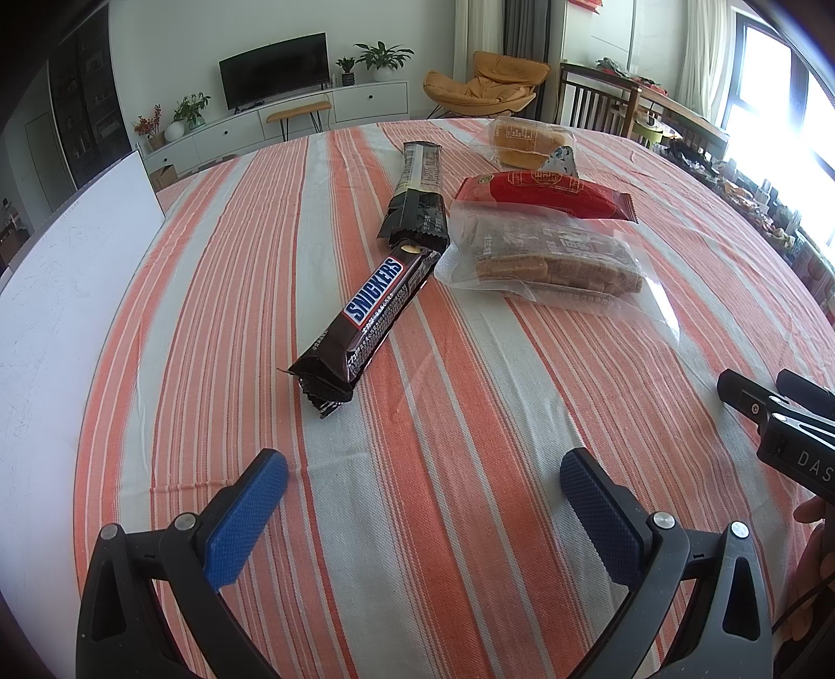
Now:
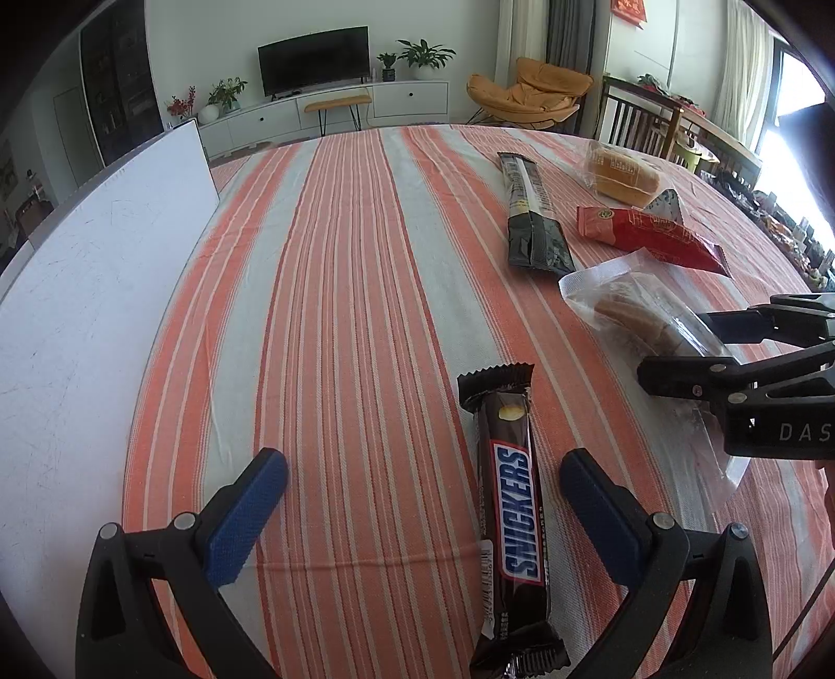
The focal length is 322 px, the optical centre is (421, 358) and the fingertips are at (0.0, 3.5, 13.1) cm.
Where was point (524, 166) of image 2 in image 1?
[422, 150]
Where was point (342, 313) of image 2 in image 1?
[231, 301]
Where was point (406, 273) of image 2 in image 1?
[287, 259]
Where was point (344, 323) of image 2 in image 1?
[230, 309]
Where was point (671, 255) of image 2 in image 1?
[563, 207]
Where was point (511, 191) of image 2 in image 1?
[402, 174]
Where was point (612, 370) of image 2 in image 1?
[459, 320]
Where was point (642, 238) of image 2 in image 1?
[525, 195]
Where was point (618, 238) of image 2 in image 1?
[498, 199]
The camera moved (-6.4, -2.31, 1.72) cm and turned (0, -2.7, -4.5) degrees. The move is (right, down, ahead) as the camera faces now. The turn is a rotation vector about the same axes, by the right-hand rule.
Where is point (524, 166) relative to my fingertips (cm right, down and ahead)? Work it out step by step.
Same point in image 1: (422, 150)
Lens distortion: too large to triangulate
Depth by eye ~ 25.0 cm
Right of the camera ~ 9.5 cm
Down from the camera ~ -17.9 cm
Offset = (right, down, depth) - fingertips = (9.5, -17.9, 25.0) - (0.0, 3.5, 13.1) = (9.5, -21.4, 11.9) cm
Is that point where the fingertips would close? no
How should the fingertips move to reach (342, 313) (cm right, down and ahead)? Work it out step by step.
Same point in image 1: (231, 301)
Lens distortion: too large to triangulate
Depth by eye ~ 15.5 cm
Right of the camera ~ -4.0 cm
Down from the camera ~ -2.2 cm
Offset = (right, down, depth) - fingertips = (-4.0, -2.2, 15.5) - (0.0, 3.5, 13.1) = (-4.0, -5.7, 2.4) cm
Is that point where the fingertips would close? no
